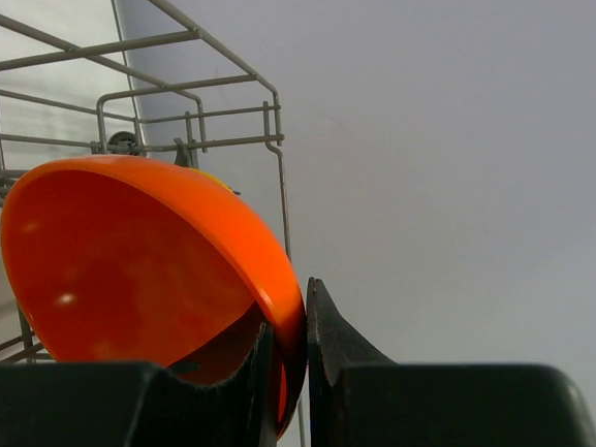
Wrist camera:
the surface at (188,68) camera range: 46.5cm
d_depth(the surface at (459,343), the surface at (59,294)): 30.6cm
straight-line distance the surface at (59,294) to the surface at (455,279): 40.0cm
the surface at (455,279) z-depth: 45.3cm
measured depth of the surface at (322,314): 10.4cm
